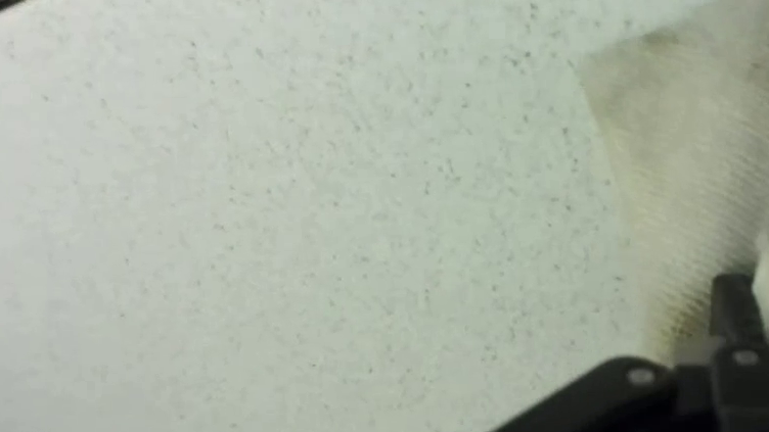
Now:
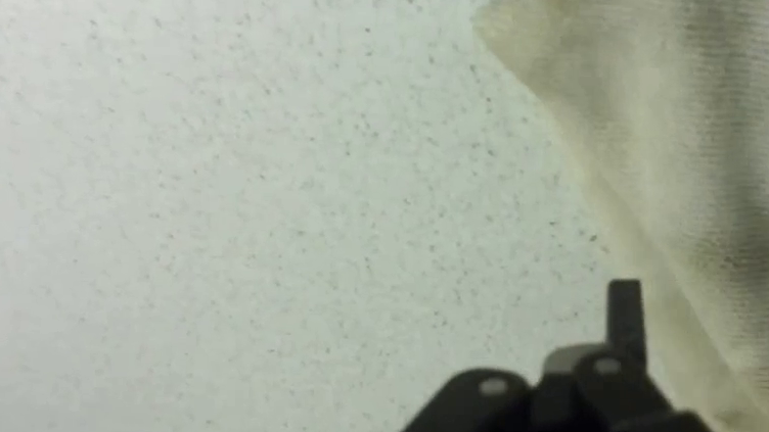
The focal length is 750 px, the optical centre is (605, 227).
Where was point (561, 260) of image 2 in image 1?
[621, 313]
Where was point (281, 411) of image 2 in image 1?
[311, 423]
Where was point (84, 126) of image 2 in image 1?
[163, 136]
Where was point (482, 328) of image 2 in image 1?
[530, 366]
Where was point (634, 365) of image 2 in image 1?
on the gripper
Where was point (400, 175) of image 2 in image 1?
[475, 217]
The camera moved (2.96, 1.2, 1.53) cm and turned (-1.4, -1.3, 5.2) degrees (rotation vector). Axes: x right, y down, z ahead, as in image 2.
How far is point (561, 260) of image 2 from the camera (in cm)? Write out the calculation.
Match in image 1: (621, 313)
Lens distortion: small
With the camera's turn undone = (621, 313) rotated by (1.4, 1.3, -5.2) degrees = (645, 292)
Parallax in x = 645 − 561 = 84 px
Pixels from centre = 645 − 605 = 40 px
Depth = (focal length × move right − pixels from centre × move ahead) / parallax = (750 × 2.96 − 40 × 1.53) / 84 = (2220 − 61.2) / 84 = 2158.8 / 84 = 25.7 cm
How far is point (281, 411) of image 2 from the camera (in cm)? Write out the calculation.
Match in image 1: (311, 423)
Lens distortion: small
With the camera's turn undone = (311, 423) rotated by (1.4, 1.3, -5.2) degrees = (350, 427)
Parallax in x = 350 − 281 = 69 px
Pixels from centre = 350 − 605 = -255 px
Depth = (focal length × move right − pixels from centre × move ahead) / parallax = (750 × 2.96 − (-255) × 1.53) / 69 = (2220 − (-390.15)) / 69 = 2610.15 / 69 = 37.8 cm
